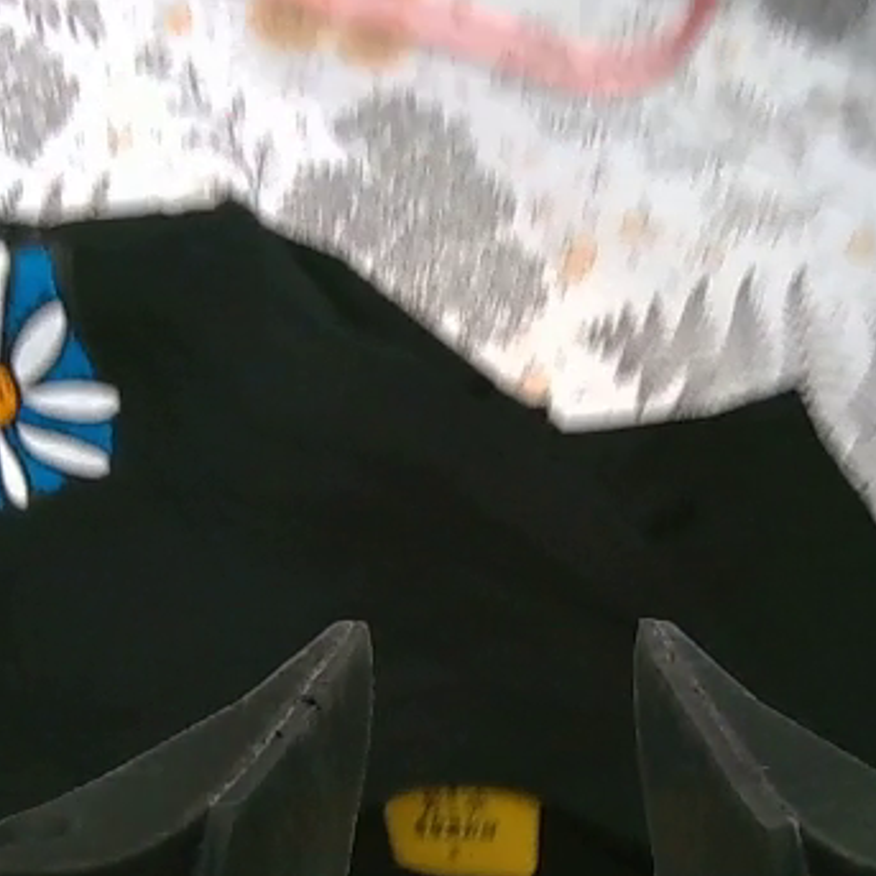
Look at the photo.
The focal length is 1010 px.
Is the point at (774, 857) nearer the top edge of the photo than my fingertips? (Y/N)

N.

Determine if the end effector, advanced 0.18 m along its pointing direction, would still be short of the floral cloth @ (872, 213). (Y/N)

Y.

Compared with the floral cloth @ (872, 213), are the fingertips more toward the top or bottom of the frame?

Bottom.

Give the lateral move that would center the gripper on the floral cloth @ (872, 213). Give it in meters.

Right: 0.142 m.

